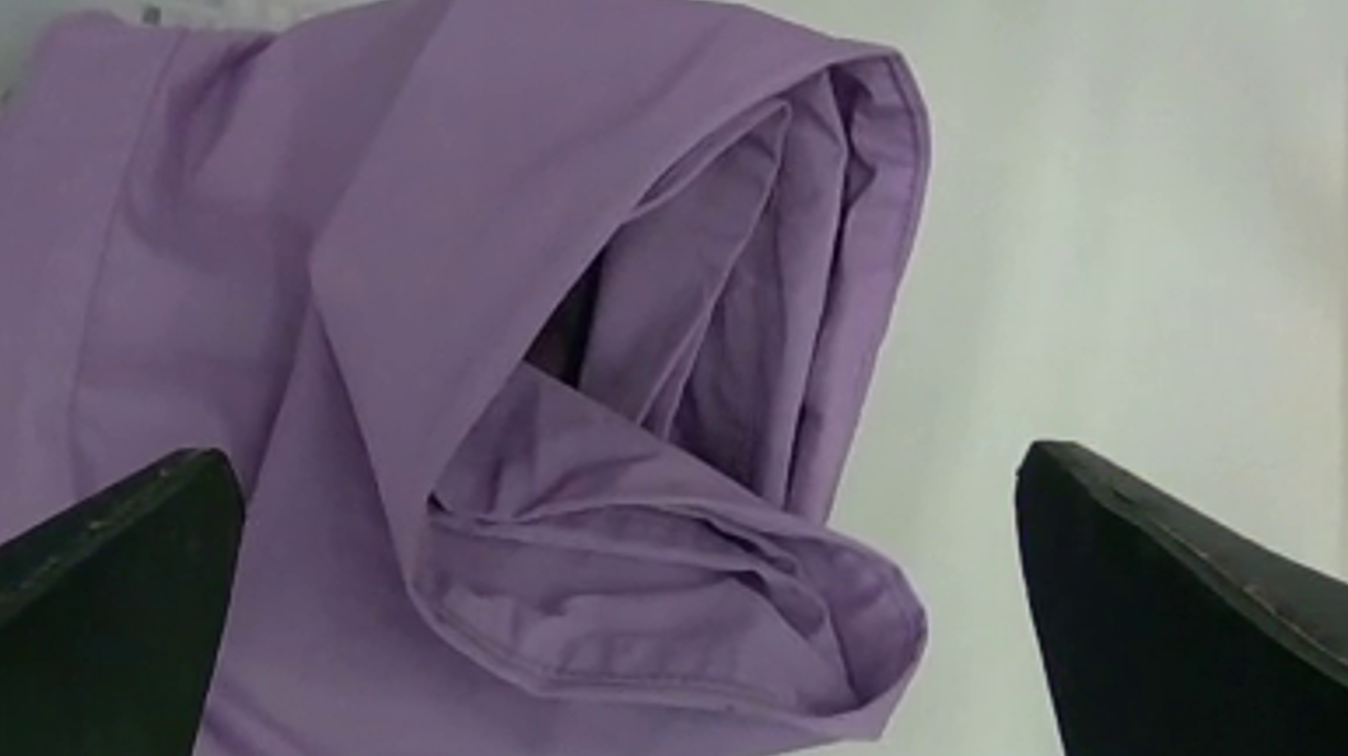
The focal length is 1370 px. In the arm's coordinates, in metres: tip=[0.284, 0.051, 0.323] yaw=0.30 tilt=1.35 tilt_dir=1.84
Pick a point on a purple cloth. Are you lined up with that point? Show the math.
Purple cloth: at (537, 600)
Going straight down, the gripper lands at: (531, 699)
Offset right in the image ~ 0.001 m
Offset up in the image ~ 0.021 m
Image right, in the arm's axes = (cos(yaw), sin(yaw)) = (cos(0.30), sin(0.30)) = (0.955, 0.296)
Image up, in the arm's axes = (-sin(yaw), cos(yaw)) = (-0.296, 0.955)
Move = offset right * image right + offset up * image up = 0.001 * (0.955, 0.296) + 0.021 * (-0.296, 0.955) = (-0.005, 0.020) m
Goal = tip + move = (0.284, 0.051) + (-0.005, 0.020) = (0.279, 0.071) m
Length of the move = sqrt((-0.005)**2 + 0.020**2) = 0.021 m
Lined up (within 0.02 m)? 0.021 >= 0.02, so no
